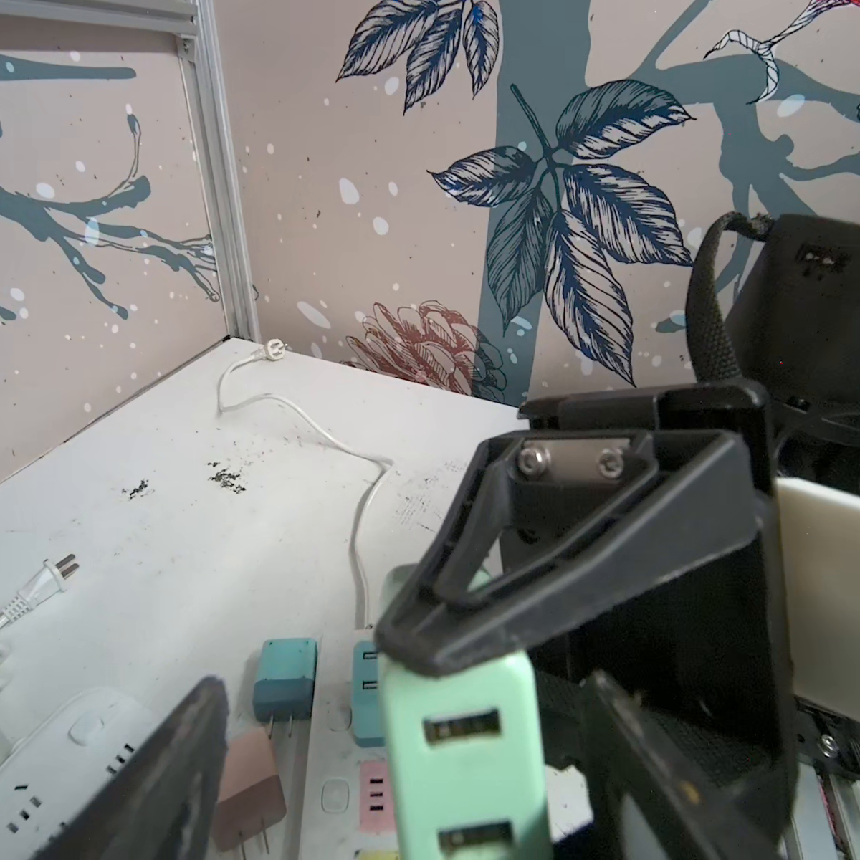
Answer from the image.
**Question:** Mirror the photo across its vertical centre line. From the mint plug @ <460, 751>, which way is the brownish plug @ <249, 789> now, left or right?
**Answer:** right

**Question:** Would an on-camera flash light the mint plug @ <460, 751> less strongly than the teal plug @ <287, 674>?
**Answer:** no

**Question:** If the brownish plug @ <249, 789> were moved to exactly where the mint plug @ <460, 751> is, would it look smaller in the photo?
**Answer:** no

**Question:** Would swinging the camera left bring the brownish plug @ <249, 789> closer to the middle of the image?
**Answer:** yes

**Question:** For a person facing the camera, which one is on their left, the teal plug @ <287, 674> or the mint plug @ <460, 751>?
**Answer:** the mint plug

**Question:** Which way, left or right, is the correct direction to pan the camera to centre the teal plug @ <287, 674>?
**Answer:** left

